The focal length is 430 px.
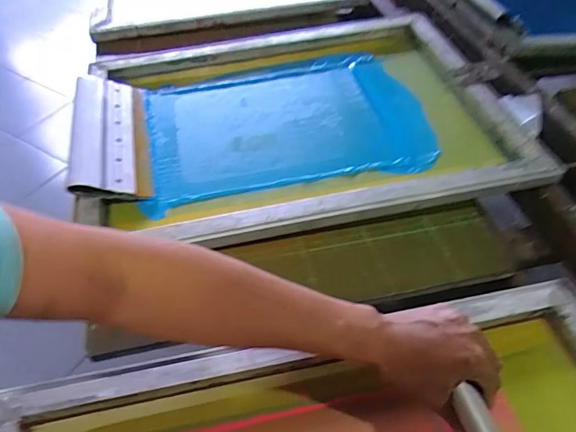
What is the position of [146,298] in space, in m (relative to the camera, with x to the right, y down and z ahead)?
(-0.108, 0.063, 0.319)

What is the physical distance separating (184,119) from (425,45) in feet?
1.711

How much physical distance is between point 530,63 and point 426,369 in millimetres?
851

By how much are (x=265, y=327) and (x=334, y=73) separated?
0.686 meters

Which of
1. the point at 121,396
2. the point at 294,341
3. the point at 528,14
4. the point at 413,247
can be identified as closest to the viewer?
the point at 294,341

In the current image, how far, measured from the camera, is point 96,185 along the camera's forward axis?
0.632 metres

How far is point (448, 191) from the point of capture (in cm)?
64.6

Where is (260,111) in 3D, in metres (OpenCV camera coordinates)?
(-0.054, -0.198, 0.842)

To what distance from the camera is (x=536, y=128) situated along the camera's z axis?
2.790ft

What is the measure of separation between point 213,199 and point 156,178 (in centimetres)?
10.9

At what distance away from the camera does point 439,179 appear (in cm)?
65.4

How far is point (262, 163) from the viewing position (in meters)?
0.732

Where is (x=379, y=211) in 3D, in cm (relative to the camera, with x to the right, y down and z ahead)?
(13.1, -0.5, 63.5)

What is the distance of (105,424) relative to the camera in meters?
0.454

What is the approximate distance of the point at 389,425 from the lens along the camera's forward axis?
0.466 meters

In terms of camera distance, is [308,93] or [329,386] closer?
[329,386]

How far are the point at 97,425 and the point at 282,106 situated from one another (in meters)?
0.608

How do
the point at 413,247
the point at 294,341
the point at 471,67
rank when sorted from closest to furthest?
the point at 294,341
the point at 413,247
the point at 471,67

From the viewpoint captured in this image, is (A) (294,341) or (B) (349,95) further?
(B) (349,95)

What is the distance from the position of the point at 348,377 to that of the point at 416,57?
2.325 feet

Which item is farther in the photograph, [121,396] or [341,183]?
[341,183]

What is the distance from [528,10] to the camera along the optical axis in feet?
4.261

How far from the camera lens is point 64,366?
0.502 meters
